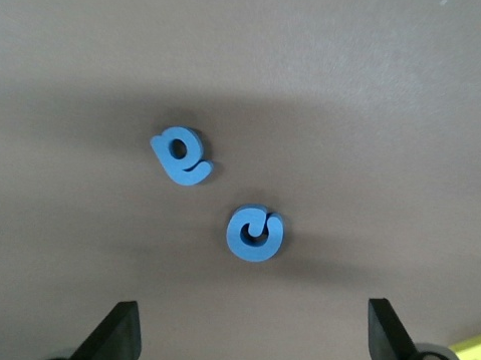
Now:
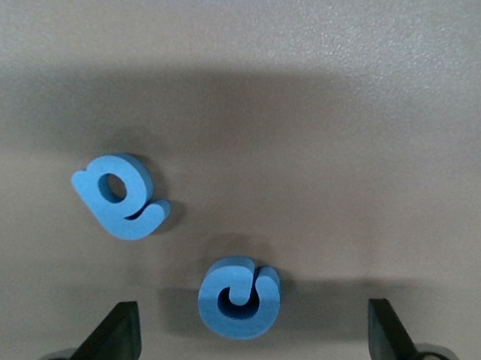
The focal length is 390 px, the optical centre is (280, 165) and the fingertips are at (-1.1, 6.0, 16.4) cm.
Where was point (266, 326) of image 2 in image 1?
[272, 253]
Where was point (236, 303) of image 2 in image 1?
[252, 235]
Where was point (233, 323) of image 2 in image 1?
[249, 249]
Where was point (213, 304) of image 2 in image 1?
[236, 234]
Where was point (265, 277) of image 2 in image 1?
[274, 218]
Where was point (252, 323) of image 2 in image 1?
[262, 250]
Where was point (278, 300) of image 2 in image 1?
[282, 235]
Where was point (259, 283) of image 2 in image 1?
[269, 222]
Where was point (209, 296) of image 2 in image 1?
[234, 228]
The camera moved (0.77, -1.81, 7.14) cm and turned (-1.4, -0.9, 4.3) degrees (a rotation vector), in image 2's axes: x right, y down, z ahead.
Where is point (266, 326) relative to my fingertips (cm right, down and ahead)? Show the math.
In image 1: (272, 253)
Lens distortion: small
With the camera's turn undone = (272, 253) rotated by (1.4, 0.9, -4.3) degrees = (284, 243)
Disparity in y = 243 - 326 = -83 px
Pixels from centre = 243 - 165 = 78 px
Depth = (focal length × move down - pixels from centre × move ahead) / disparity = (390 × (-1.81) - 78 × 7.14) / (-83) = (-705.9 - 556.92) / (-83) = -1262.82 / (-83) = 15.2 cm
Right of the camera = (x - centre x) × depth / focal length = (266 - 280) × 15.2 / 390 = -0.5 cm
Down from the camera = (y - centre y) × depth / focal length = (326 - 165) × 15.2 / 390 = 6.3 cm
From the fingertips = (right, down, depth) - fingertips = (-0.5, 6.3, 15.2) - (-1.1, 6.0, 16.4) = (0.6, 0.3, -1.2) cm
Between the fingers? yes
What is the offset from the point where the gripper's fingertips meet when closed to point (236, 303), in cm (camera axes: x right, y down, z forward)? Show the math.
In image 1: (252, 235)
Lens distortion: small
With the camera's turn undone = (252, 235) rotated by (1.4, 0.9, -4.3) degrees = (263, 227)
Disparity in y = 227 - 303 = -76 px
Pixels from centre = 227 - 165 = 62 px
Depth = (focal length × move down - pixels from centre × move ahead) / disparity = (390 × (-1.81) - 62 × 7.14) / (-76) = (-705.9 - 442.68) / (-76) = -1148.58 / (-76) = 15.1 cm
Right of the camera = (x - centre x) × depth / focal length = (236 - 280) × 15.1 / 390 = -1.7 cm
Down from the camera = (y - centre y) × depth / focal length = (303 - 165) × 15.1 / 390 = 5.3 cm
From the fingertips = (right, down, depth) - fingertips = (-1.7, 5.3, 15.1) - (-1.1, 6.0, 16.4) = (-0.6, -0.7, -1.3) cm
Between the fingers? yes
